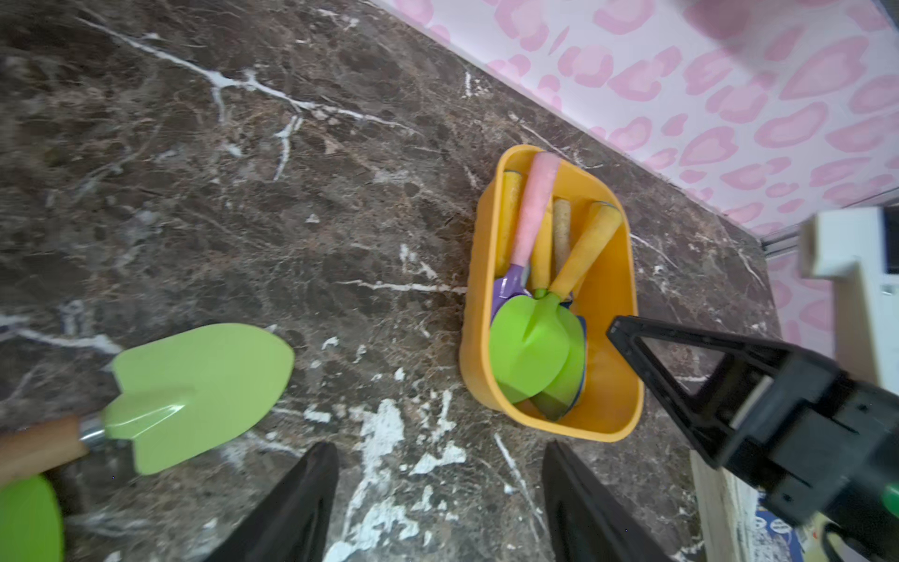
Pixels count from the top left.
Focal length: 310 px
How far forward along the tool axis does the pale green shovel at (194, 388) sit relative to the gripper's fingertips?
A: 5.5 centimetres
B: 9.3 centimetres
-> B
Checking alignment with the pale green shovel at (194, 388): does the arm go left or right?
A: right
B: left
-> B
